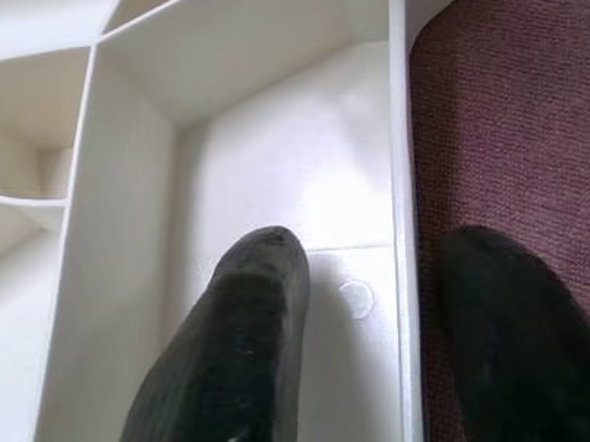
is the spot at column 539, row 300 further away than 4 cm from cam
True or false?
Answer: True.
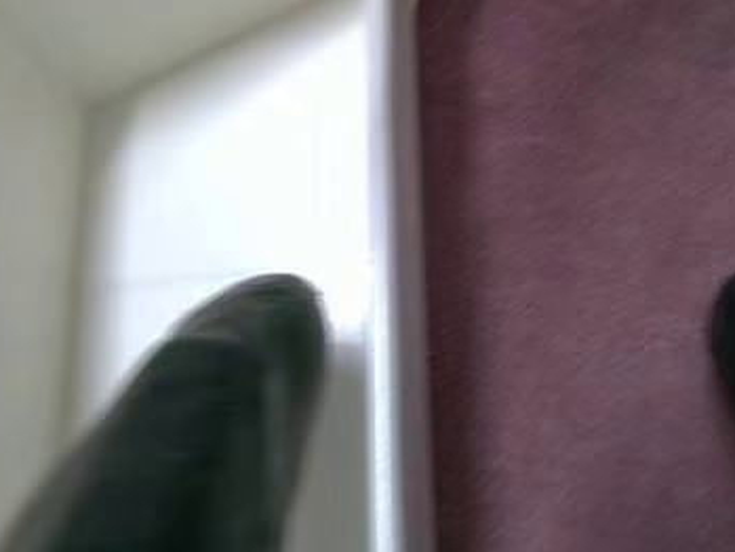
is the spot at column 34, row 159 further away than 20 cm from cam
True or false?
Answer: False.
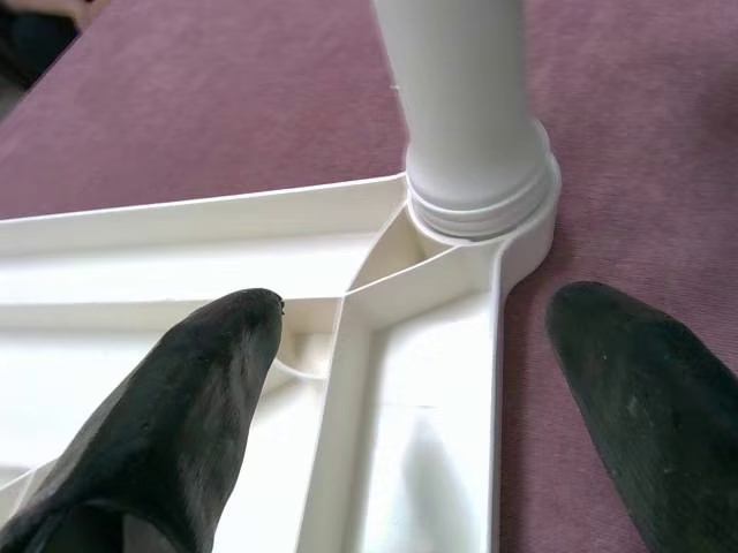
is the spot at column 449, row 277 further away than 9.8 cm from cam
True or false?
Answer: True.
